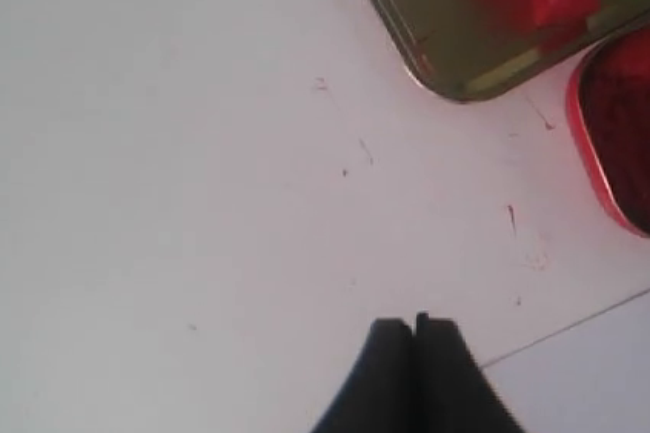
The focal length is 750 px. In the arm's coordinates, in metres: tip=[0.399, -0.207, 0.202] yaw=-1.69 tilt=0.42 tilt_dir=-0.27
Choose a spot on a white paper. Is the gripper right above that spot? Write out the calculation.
White paper: at (624, 398)
Where the gripper would land: (374, 278)
Error right in the picture ≈ 0.099 m
Error up in the picture ≈ -0.048 m
Picture right, in the arm's axes = (cos(yaw), sin(yaw)) = (cos(-1.69), sin(-1.69)) = (-0.119, -0.993)
Picture up, in the arm's axes = (-sin(yaw), cos(yaw)) = (0.993, -0.119)
Move = error right * picture right + error up * picture up = 0.099 * (-0.119, -0.993) + (-0.048) * (0.993, -0.119) = (-0.059, -0.093) m
Target = tip + move = (0.399, -0.207) + (-0.059, -0.093) = (0.340, -0.300) m
Length of the move = sqrt((-0.059)^2 + (-0.093)^2) = 0.110 m
Lined up (within 0.02 m)? 0.110 >= 0.02, so no
